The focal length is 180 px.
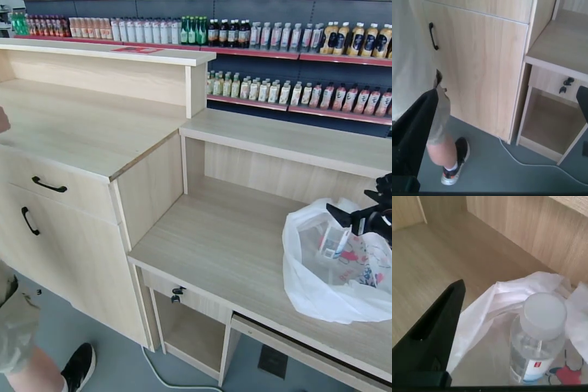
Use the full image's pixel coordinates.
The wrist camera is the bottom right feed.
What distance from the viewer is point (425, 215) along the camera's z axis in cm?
53.6

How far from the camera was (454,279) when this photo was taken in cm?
39.3

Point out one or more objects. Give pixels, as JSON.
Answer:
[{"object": "white cap", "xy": [544, 313]}, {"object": "shopping bag", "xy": [503, 299]}, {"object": "clear bottle", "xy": [533, 343]}]

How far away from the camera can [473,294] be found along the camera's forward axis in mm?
371

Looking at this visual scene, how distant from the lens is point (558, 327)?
0.565 ft

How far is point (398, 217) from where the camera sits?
51.2cm
